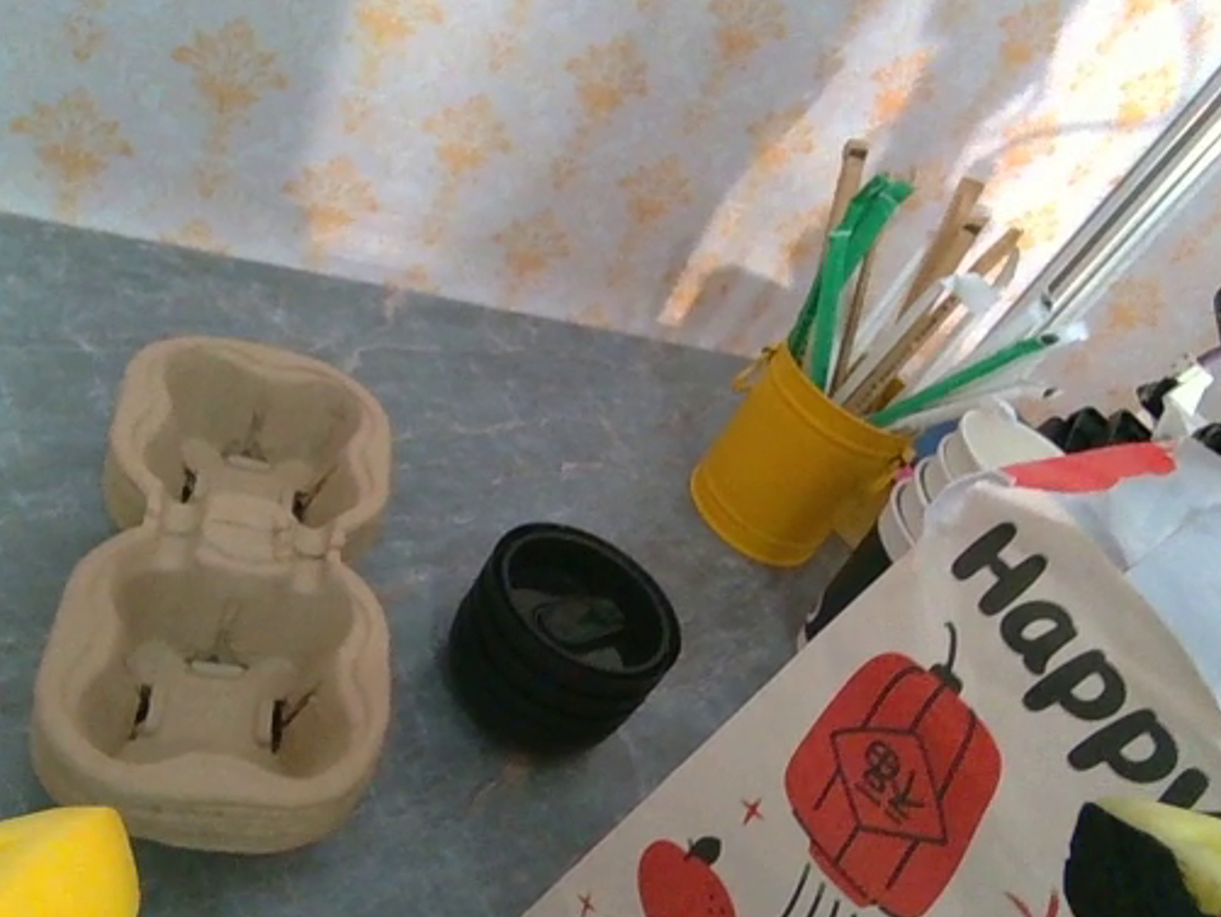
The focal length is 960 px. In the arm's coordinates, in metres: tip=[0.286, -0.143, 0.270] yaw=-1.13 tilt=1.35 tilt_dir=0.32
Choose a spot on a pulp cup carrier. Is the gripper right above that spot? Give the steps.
Pulp cup carrier: pixel (217, 594)
Going straight down, the gripper lands: below the picture
Gap right in the picture ~ -0.049 m
Gap up in the picture ~ 0.185 m
Picture right, in the arm's axes = (cos(yaw), sin(yaw)) = (cos(-1.13), sin(-1.13)) = (0.427, -0.904)
Picture up, in the arm's axes = (-sin(yaw), cos(yaw)) = (0.904, 0.427)
Move = gap right * picture right + gap up * picture up = -0.049 * (0.427, -0.904) + 0.185 * (0.904, 0.427) = (0.146, 0.123) m
Goal = tip + move = (0.286, -0.143) + (0.146, 0.123) = (0.432, -0.020) m
Length of the move = sqrt(0.146**2 + 0.123**2) = 0.191 m
Lined up (within 0.02 m)? 0.191 >= 0.02, so no
